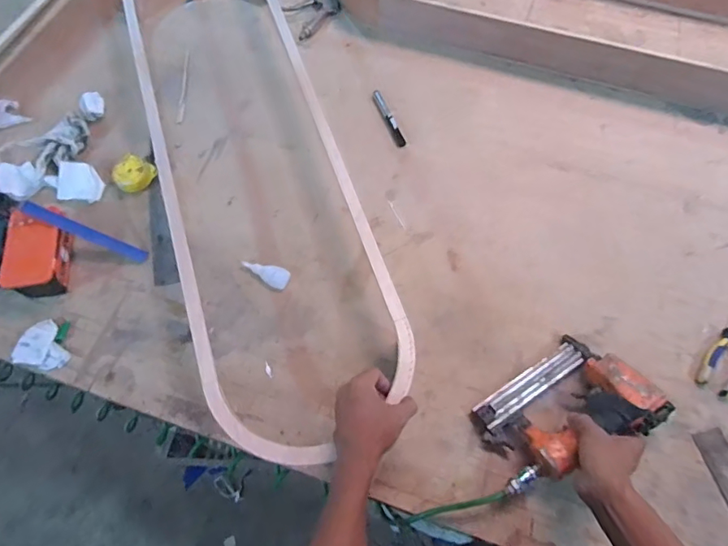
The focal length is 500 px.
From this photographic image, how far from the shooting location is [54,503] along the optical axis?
1.408m

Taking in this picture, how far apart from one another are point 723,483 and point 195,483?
1242 mm

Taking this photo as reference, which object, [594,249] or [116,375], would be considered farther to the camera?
[594,249]

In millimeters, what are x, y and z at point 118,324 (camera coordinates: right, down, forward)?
(-400, 84, 809)

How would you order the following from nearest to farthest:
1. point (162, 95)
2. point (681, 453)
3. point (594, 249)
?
1. point (681, 453)
2. point (594, 249)
3. point (162, 95)

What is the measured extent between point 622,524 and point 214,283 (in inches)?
25.73

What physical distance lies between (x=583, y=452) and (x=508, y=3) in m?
0.976

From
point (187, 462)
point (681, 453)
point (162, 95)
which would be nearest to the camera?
point (681, 453)

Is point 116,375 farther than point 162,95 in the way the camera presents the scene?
No

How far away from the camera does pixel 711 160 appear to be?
95.6 cm

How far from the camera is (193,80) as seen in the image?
1060 millimetres

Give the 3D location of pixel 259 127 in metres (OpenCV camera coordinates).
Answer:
(-0.209, -0.289, 0.998)

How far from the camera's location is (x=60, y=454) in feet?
4.738

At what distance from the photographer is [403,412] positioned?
2.076 ft

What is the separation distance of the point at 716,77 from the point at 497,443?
82.1cm

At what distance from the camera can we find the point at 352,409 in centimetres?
62.1

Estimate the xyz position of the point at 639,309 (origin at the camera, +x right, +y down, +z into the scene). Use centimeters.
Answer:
(45.7, 6.0, 84.6)

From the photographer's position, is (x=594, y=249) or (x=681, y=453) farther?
(x=594, y=249)

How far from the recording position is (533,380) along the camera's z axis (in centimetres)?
74.6

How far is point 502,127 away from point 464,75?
0.157m

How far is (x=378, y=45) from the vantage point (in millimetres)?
1100

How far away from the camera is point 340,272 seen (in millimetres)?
853

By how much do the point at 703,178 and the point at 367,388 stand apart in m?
0.765
